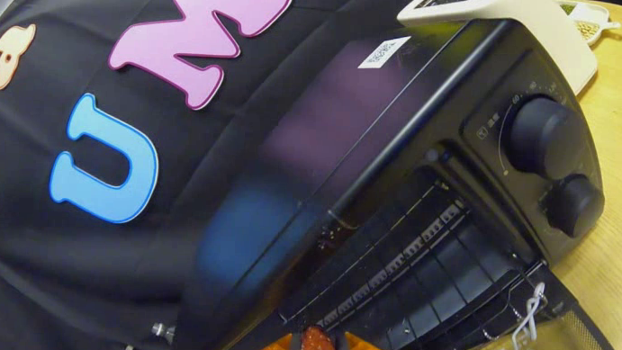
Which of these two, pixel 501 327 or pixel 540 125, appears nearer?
pixel 540 125

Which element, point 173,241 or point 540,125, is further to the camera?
point 173,241

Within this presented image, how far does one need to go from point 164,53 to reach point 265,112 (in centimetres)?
28.6

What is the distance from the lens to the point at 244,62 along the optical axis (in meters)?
0.580

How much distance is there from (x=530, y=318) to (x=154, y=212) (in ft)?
2.510

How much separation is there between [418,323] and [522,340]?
0.332 ft

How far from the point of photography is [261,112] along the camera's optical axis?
625mm

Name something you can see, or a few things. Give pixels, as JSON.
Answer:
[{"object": "open toaster oven", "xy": [415, 178]}]

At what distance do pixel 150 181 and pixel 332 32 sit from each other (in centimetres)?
56.8

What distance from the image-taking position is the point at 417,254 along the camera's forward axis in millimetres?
257

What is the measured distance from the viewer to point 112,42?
19.95 inches

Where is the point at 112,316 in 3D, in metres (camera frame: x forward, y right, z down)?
(0.639, -0.612, 0.456)

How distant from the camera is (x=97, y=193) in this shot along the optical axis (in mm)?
623

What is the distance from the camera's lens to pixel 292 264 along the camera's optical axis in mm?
108

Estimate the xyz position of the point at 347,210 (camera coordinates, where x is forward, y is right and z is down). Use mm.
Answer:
(100, 12, 14)

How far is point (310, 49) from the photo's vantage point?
58.3 centimetres

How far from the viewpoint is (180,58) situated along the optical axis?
556mm

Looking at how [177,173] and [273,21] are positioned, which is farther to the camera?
[177,173]
